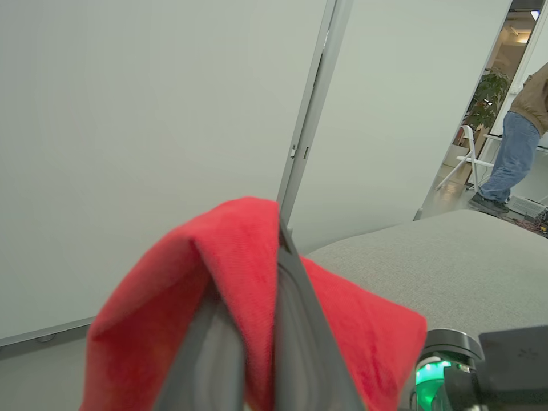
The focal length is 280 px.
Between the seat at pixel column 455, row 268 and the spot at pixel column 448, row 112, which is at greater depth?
That would be the spot at pixel column 448, row 112.

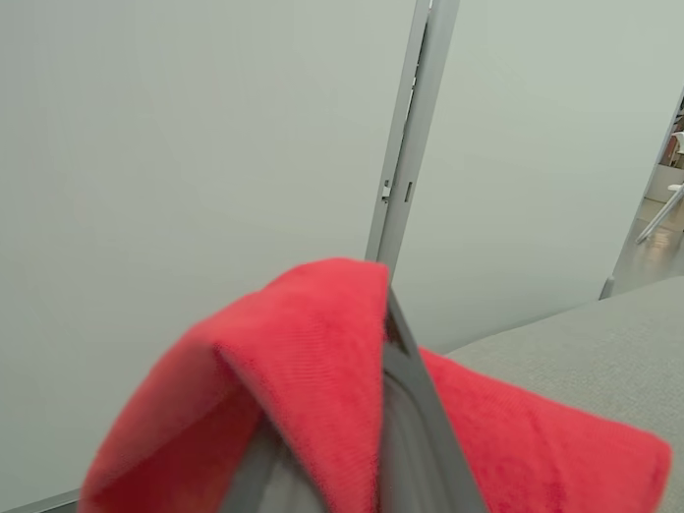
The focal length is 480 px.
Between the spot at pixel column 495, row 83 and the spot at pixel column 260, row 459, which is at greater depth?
That would be the spot at pixel column 495, row 83.

